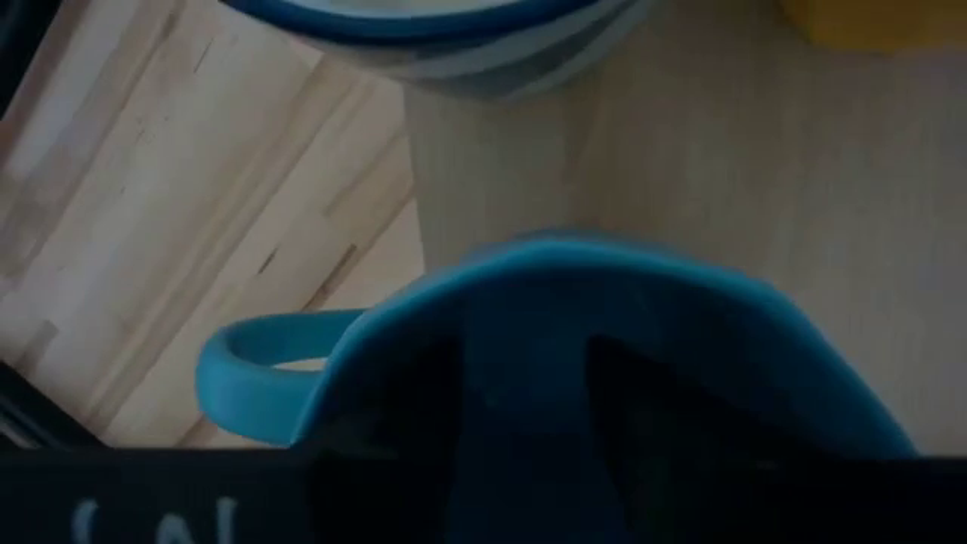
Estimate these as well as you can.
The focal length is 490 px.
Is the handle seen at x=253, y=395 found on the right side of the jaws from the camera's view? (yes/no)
No
